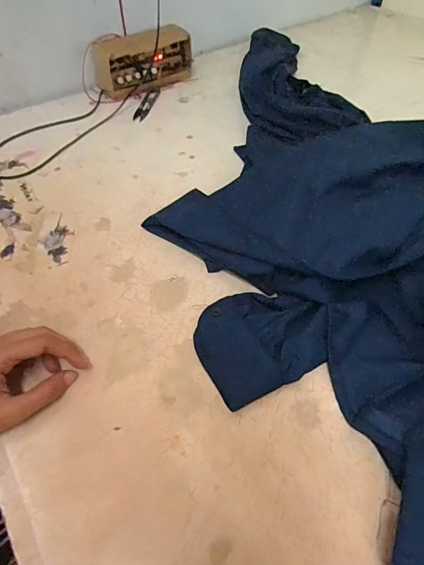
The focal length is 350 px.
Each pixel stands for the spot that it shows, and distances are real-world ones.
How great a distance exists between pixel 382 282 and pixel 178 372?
0.765ft

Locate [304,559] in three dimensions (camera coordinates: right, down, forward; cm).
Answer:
(6.8, 20.4, 26.2)

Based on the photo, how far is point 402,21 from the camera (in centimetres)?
90.0

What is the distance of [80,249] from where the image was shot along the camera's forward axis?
1.471 feet

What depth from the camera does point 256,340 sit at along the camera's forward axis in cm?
36.0

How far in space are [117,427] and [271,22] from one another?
0.936 metres

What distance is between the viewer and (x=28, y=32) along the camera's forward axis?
1.914ft

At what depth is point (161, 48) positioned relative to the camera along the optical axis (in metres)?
0.663

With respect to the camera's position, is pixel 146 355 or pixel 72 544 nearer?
pixel 72 544

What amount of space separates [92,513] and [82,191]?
1.315 feet

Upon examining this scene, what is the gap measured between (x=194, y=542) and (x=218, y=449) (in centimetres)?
6.8

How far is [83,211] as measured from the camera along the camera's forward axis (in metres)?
0.489

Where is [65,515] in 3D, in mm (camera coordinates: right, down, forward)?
(-115, 184, 281)

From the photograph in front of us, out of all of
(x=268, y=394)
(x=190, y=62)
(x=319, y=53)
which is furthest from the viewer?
(x=319, y=53)

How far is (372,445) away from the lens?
305 mm

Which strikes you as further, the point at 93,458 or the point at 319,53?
the point at 319,53

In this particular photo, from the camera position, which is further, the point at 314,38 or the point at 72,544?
the point at 314,38

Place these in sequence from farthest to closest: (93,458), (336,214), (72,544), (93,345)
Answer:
1. (336,214)
2. (93,345)
3. (93,458)
4. (72,544)

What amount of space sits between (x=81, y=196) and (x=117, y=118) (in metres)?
0.208

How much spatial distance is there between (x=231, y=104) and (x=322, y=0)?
0.556m

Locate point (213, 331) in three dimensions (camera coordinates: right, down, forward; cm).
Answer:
(0.2, 5.1, 37.1)

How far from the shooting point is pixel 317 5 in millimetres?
926

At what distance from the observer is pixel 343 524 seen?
27.6cm
